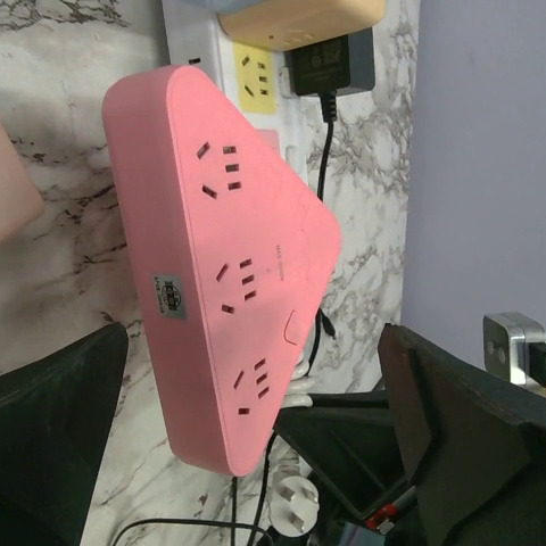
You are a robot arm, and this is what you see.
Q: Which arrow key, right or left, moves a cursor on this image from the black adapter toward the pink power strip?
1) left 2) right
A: 1) left
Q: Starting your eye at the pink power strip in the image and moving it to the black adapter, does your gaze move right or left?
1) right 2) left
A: 1) right
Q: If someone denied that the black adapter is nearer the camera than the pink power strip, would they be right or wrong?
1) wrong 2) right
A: 2) right
